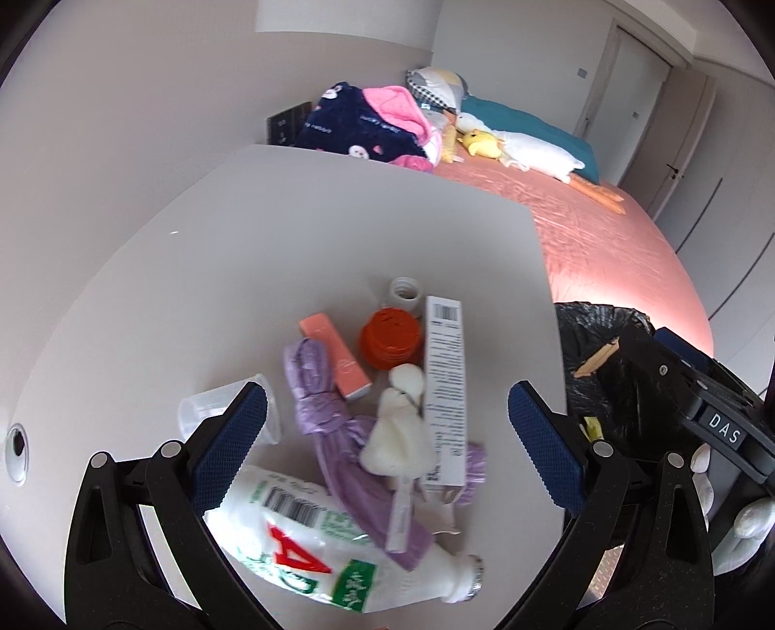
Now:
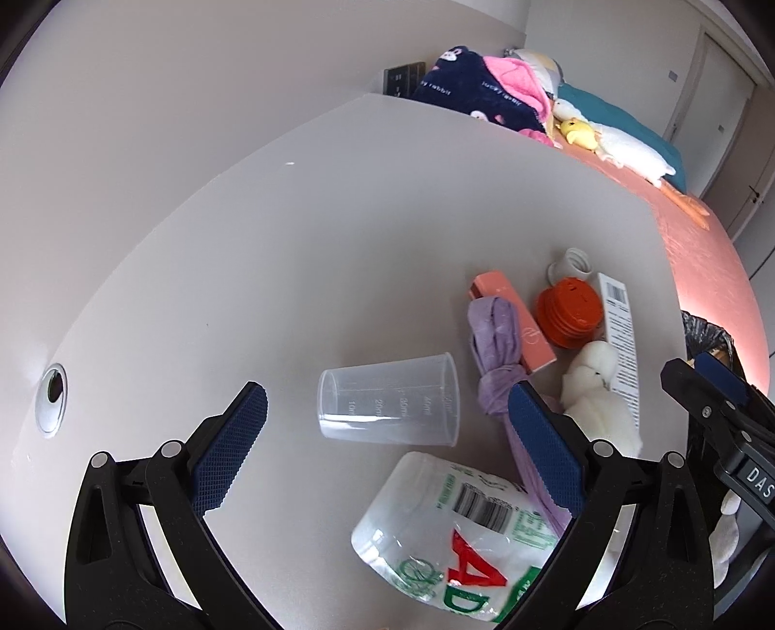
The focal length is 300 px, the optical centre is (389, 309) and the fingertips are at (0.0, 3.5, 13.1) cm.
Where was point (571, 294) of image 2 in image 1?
[383, 324]
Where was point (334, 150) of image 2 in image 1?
[209, 213]
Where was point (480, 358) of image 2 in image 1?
[294, 390]
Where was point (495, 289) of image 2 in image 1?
[315, 330]
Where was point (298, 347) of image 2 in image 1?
[174, 383]
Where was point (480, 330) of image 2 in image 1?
[288, 368]
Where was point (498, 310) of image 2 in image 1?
[305, 351]
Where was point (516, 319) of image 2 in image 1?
[325, 355]
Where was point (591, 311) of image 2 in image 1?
[404, 337]
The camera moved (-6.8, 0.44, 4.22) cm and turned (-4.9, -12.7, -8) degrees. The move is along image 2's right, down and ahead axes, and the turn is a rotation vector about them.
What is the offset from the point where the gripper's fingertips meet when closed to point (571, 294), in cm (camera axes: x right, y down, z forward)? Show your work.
Same point in image 1: (383, 324)
Lens distortion: too large to triangulate
Estimated depth ≈ 15.5 cm
Right of the camera ≈ 10.8 cm
Down from the camera ≈ -0.9 cm
Offset = (right, down, depth) − fingertips = (10.8, -0.9, 15.5) − (0.0, 3.5, 13.1) = (10.8, -4.4, 2.4) cm
Between the fingers? no
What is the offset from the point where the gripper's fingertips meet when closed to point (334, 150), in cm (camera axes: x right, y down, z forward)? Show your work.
Same point in image 1: (209, 213)
Lens distortion: too large to triangulate
Estimated depth ≈ 28.5 cm
Right of the camera ≈ -5.9 cm
Down from the camera ≈ -16.9 cm
Offset = (right, down, depth) − fingertips = (-5.9, -16.9, 28.5) − (0.0, 3.5, 13.1) = (-5.9, -20.4, 15.4) cm
Between the fingers? no
